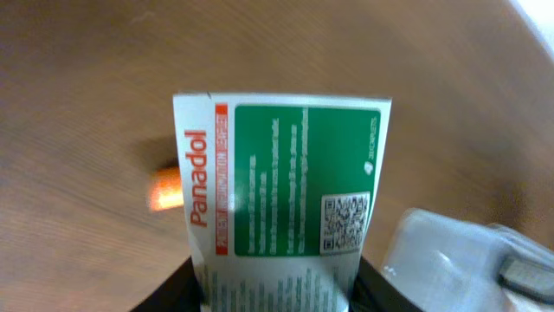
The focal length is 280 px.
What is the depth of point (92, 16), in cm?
18.3
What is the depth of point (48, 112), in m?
0.18
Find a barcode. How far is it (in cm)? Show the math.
Position in the image: (344, 207)
Endpoints: (345, 194), (345, 251)
Size in the image = 251 - 194 = 57 px
Physical size ≈ 1.4 cm
Distance = focal length * physical size / size in the image = 280 * 1.4 / 57 = 6.9 cm
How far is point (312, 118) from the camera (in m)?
0.06
